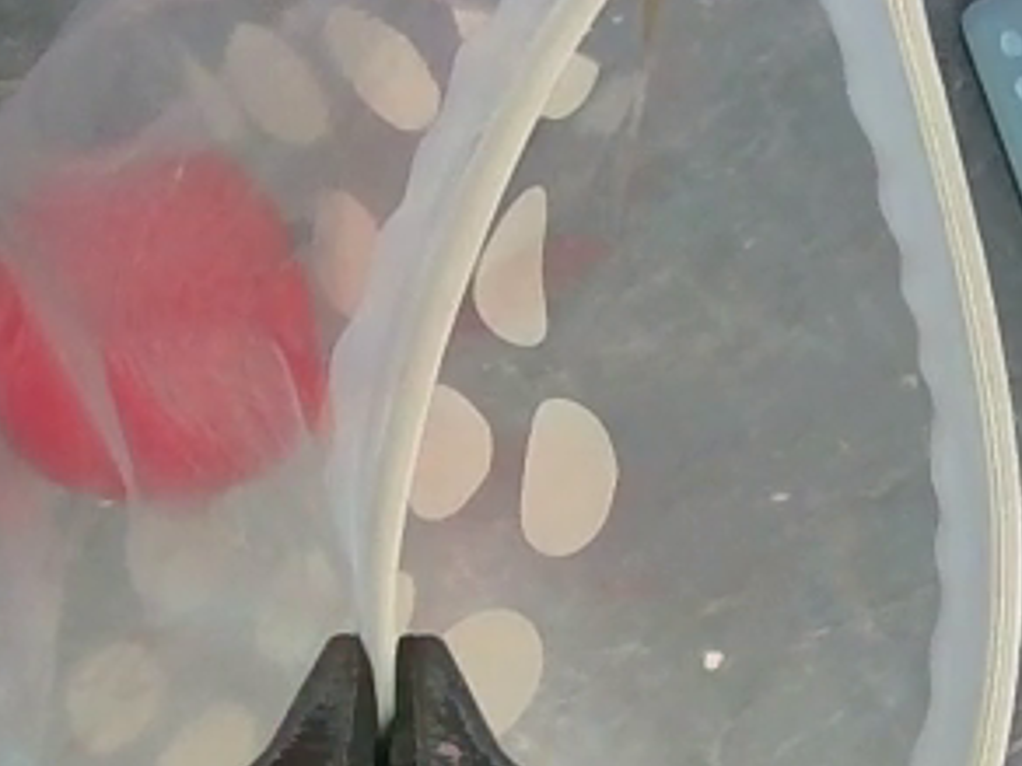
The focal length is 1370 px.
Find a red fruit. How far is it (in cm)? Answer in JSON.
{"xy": [141, 320], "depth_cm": 32.9}
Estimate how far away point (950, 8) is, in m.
0.43
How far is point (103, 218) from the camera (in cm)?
33.3
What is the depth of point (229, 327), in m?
0.32
